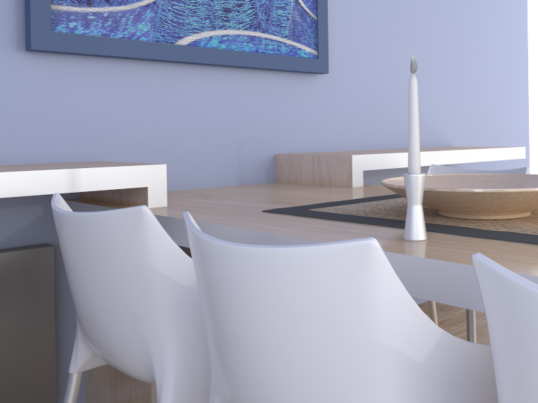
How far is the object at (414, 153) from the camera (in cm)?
117.4
